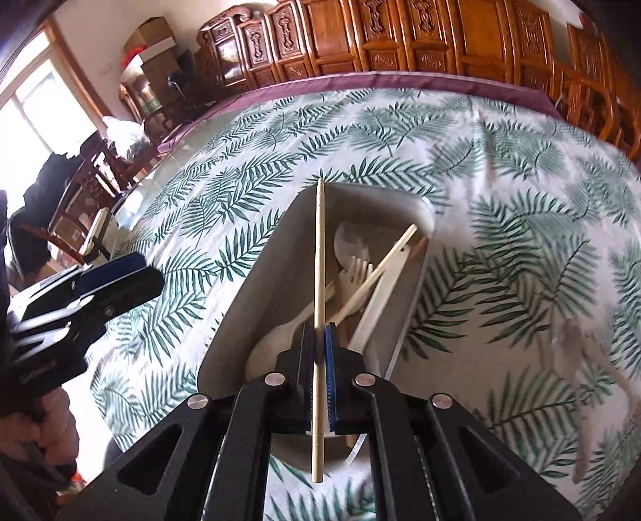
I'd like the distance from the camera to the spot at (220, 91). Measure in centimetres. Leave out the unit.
127.1
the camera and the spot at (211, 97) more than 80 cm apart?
yes
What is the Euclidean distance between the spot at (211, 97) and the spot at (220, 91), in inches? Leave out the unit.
4.0
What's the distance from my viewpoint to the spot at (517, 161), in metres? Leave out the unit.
0.230
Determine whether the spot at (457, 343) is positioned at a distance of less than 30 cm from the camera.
yes
